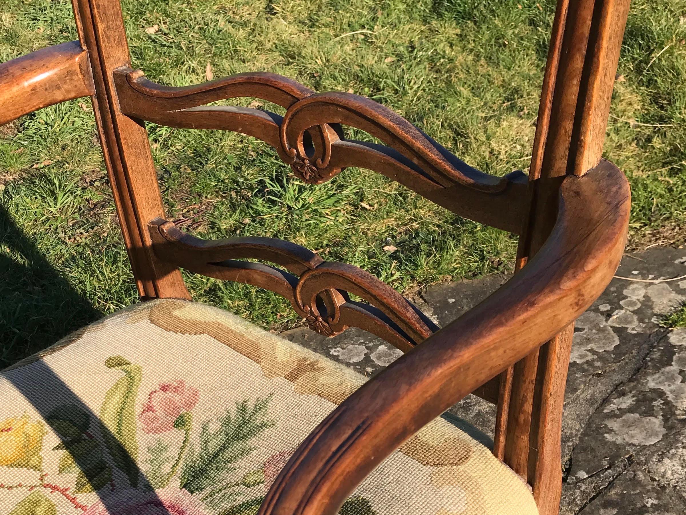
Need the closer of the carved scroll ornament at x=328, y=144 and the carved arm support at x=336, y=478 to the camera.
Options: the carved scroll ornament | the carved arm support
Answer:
the carved arm support
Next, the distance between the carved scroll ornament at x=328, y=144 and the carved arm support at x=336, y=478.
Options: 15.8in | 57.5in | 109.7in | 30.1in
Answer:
15.8in
